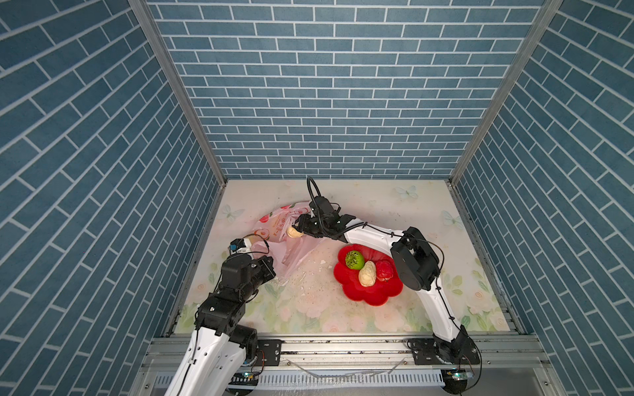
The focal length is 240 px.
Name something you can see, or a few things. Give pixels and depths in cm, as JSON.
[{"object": "green fake fruit", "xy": [355, 260], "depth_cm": 87.8}, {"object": "aluminium base rail", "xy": [345, 367], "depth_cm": 73.3}]
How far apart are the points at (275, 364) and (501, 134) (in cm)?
114.0
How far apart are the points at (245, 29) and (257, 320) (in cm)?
94.5
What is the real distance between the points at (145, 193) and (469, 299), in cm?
113.3
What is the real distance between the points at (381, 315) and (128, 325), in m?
0.756
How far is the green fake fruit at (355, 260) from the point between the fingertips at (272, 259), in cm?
29.4
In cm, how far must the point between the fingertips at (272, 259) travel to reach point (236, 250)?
14.5
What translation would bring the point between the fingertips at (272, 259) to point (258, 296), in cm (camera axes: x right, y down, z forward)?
-7.0, 15.6, 8.9
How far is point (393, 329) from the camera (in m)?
0.801
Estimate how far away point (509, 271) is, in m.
0.895
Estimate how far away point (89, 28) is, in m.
0.568
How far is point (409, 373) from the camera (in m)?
0.725
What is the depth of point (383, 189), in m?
1.220
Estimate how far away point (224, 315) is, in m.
0.516
